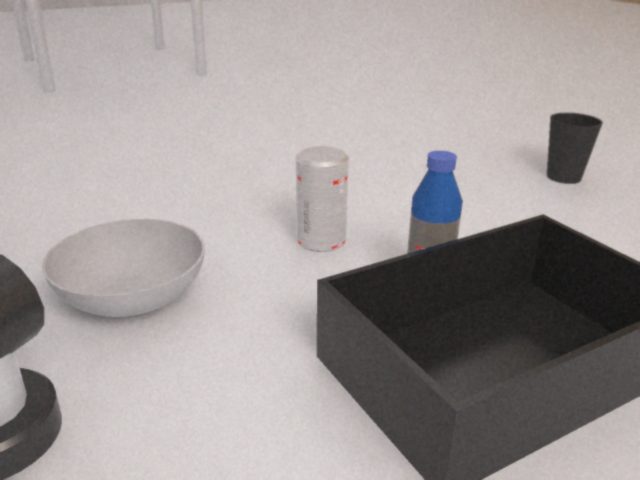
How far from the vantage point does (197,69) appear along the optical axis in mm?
1612

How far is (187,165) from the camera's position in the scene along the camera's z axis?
1.047m

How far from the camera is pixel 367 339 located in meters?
0.501

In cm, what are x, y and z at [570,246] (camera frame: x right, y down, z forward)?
(26.9, 0.7, 65.7)

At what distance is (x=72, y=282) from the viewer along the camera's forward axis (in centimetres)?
68.0

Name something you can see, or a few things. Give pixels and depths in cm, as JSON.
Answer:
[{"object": "can", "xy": [321, 198], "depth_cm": 74.6}]

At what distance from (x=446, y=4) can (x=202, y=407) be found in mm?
2830

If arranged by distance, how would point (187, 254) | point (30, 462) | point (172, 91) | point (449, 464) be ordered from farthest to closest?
point (172, 91)
point (187, 254)
point (30, 462)
point (449, 464)

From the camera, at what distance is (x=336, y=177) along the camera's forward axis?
738 mm

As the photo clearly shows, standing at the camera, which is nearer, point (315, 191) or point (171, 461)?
point (171, 461)

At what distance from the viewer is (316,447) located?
49.9cm

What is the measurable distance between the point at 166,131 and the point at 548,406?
939mm

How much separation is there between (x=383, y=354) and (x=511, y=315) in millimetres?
237

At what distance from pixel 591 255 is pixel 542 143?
1.932 ft

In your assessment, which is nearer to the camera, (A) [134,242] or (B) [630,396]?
(B) [630,396]

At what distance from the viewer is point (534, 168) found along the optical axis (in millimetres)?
1054

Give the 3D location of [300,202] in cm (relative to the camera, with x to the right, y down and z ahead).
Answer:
(-2.4, -4.7, 76.3)

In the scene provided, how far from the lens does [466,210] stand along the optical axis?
35.49 inches
